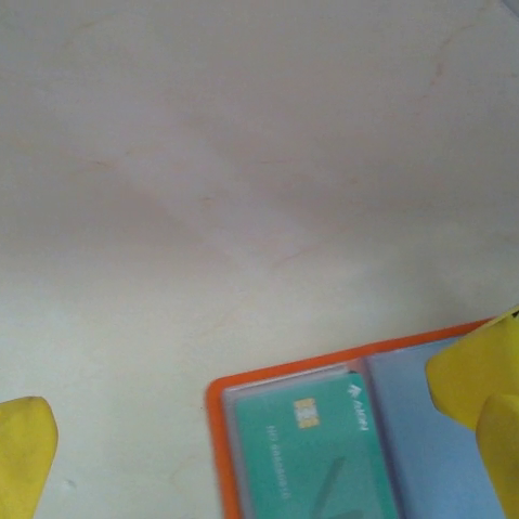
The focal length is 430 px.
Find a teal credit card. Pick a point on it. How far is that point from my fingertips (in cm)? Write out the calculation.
Where the fingertips would meet: at (266, 418), depth: about 9.4 cm
Teal credit card: at (313, 459), depth: about 17.4 cm
Ahead = object depth - fingertip depth = 17.4 - 9.4 = 8.0 cm
Right of the fingertips: about 2.1 cm
Down from the fingertips: about 4.8 cm
Straight-line distance = sqrt(ahead^2 + right^2 + down^2) = sqrt(8.0^2 + 2.1^2 + 4.8^2) = 9.6 cm
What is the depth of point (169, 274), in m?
0.187
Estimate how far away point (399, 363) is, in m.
0.187
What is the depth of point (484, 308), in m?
0.201
